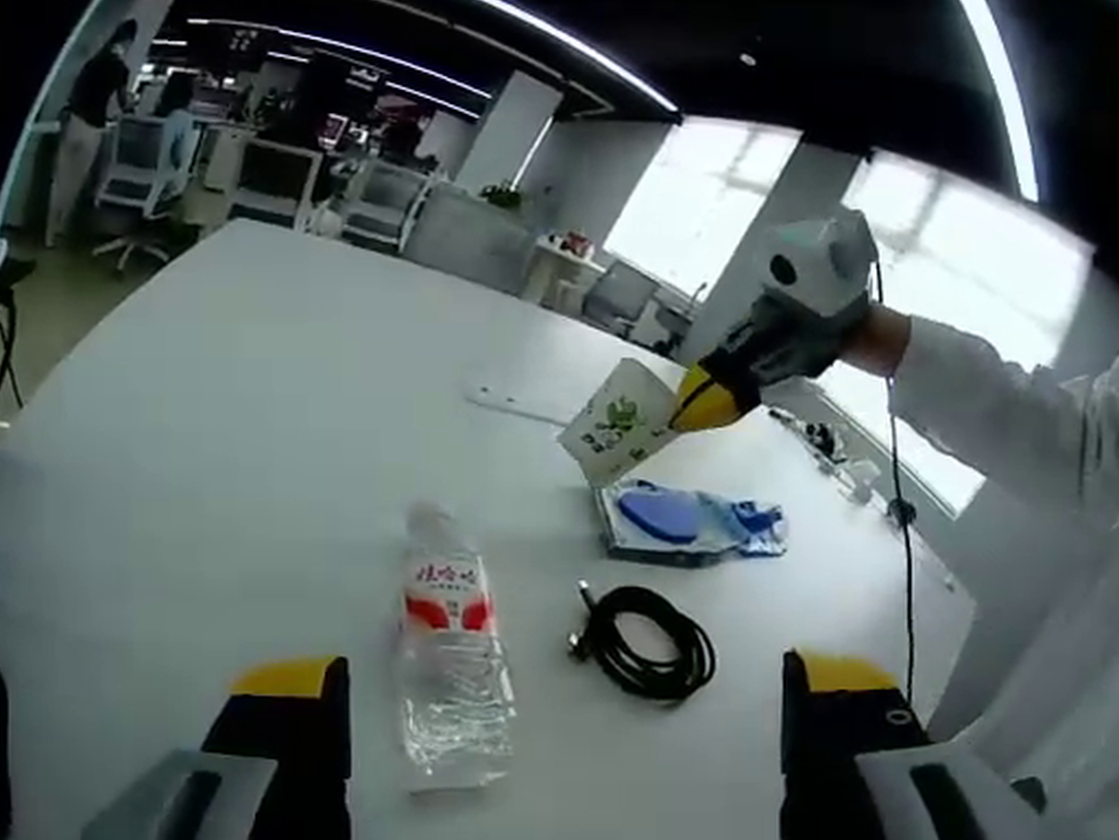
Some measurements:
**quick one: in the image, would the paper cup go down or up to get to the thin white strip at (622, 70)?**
up

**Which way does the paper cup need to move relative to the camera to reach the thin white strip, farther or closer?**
farther

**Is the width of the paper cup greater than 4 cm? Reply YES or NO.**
YES

